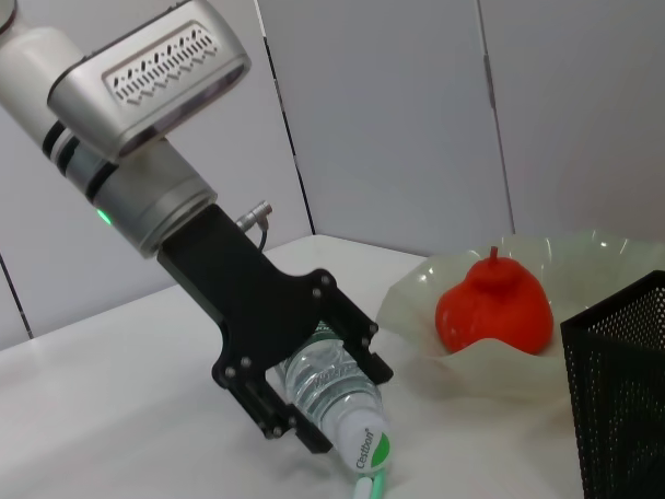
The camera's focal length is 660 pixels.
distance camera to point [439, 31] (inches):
25
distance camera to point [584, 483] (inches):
12
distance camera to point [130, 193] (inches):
14
